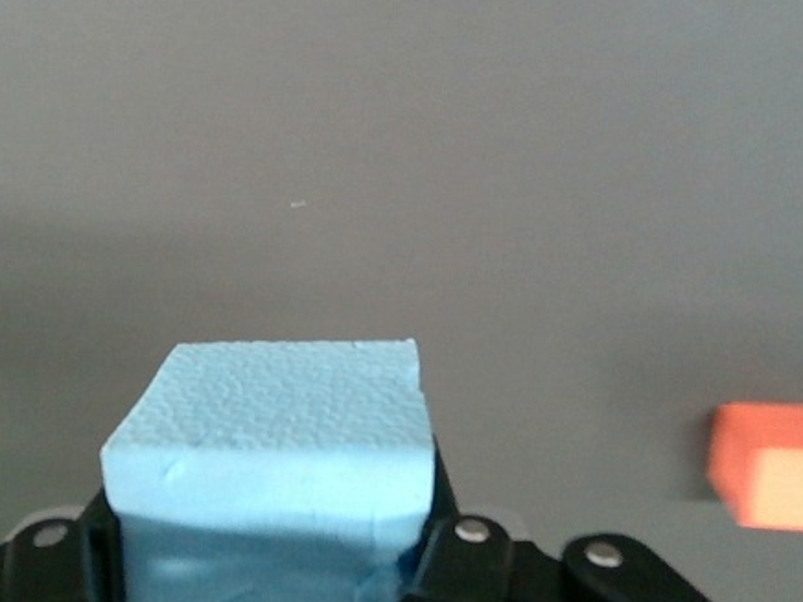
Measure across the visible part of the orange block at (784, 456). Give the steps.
Actual size ≈ 9.1 cm
Endpoints: (779, 531), (788, 404)
Apparent size = √((788 - 779)² + (531 - 404)²) = 127 px
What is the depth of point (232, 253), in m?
0.549
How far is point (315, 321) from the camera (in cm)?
55.4
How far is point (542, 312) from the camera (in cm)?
52.7
